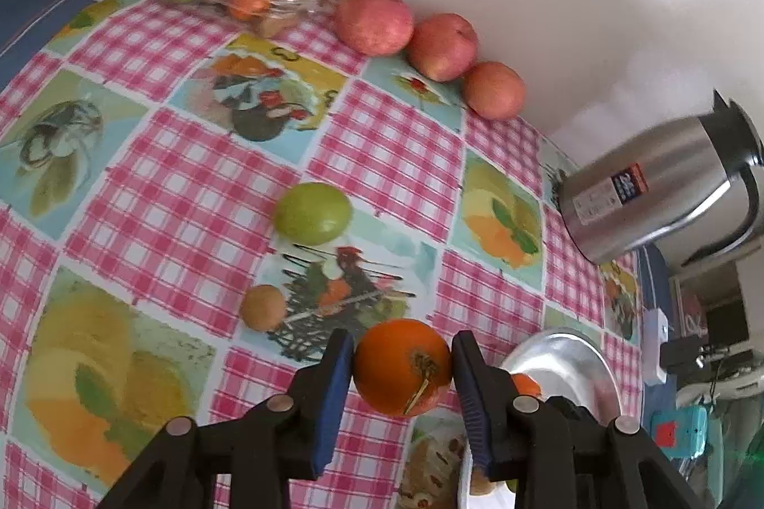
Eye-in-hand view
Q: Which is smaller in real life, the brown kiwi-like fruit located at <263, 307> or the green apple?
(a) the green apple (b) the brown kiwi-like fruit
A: b
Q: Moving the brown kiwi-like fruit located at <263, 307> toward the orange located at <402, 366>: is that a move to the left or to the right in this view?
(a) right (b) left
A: a
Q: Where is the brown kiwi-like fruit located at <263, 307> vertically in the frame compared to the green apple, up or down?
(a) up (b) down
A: b
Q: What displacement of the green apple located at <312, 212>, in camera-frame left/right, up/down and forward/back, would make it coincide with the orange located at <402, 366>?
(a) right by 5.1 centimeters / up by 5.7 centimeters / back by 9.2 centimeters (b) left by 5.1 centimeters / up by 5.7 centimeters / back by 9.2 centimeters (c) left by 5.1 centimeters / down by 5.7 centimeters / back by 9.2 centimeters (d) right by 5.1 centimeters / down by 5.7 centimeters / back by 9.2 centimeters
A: d
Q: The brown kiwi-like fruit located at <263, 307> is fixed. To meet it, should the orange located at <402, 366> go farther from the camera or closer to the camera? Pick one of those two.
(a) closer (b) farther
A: b
